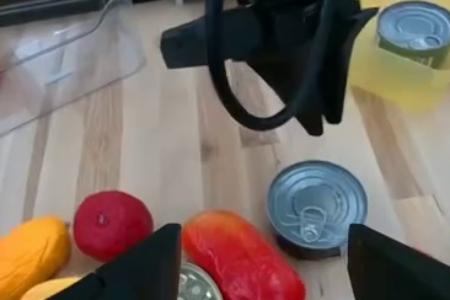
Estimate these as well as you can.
[request] If someone wants the gripper to touch the red fruit located at x=112, y=219, which way, left or right, should they move it in the camera's view?
[reply] left
[request] Scanning this photo from bottom to top, which of the small round food can located at x=416, y=23 or the red fruit located at x=112, y=219 do you reach last?
[reply] the small round food can
[request] If this photo were flipped left-to-right, would the small round food can located at x=416, y=23 be to the right or left of the red fruit located at x=112, y=219?
[reply] left
